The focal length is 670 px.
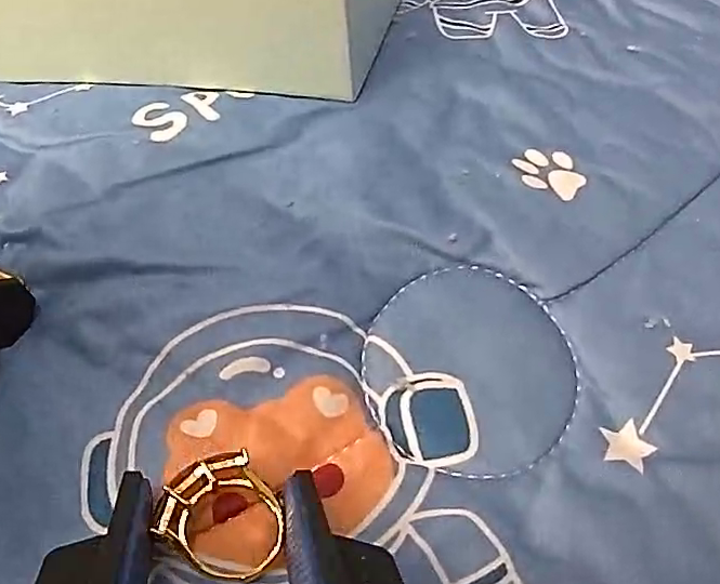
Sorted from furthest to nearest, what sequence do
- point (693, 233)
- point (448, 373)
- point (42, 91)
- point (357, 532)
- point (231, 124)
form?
point (42, 91) → point (231, 124) → point (693, 233) → point (448, 373) → point (357, 532)

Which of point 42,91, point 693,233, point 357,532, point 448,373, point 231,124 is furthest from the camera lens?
point 42,91

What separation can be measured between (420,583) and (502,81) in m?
0.16

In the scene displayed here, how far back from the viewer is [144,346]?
0.14m

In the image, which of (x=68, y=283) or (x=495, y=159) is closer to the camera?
(x=68, y=283)

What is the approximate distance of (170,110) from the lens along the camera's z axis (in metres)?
0.20

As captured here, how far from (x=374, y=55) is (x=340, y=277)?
0.320 feet

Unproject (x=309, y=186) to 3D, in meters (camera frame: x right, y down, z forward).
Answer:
(-0.013, -0.028, 0.177)

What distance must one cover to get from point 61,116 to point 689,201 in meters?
0.20

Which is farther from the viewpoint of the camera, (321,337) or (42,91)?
(42,91)

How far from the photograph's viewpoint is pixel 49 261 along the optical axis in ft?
0.52

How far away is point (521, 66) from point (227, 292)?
13.3 centimetres

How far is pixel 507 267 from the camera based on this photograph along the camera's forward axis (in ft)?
0.54

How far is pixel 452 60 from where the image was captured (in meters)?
0.22

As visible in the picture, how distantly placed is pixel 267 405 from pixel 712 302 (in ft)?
0.38

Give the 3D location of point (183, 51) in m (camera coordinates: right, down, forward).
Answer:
(-0.055, -0.079, 0.201)

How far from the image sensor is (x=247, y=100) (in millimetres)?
204

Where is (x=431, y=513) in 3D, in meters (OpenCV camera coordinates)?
(0.015, 0.042, 0.122)

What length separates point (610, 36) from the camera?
0.765 ft

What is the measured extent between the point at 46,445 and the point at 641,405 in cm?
13.0

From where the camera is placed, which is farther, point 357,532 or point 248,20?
point 248,20

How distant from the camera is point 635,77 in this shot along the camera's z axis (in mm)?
215

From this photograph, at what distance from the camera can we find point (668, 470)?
0.13m
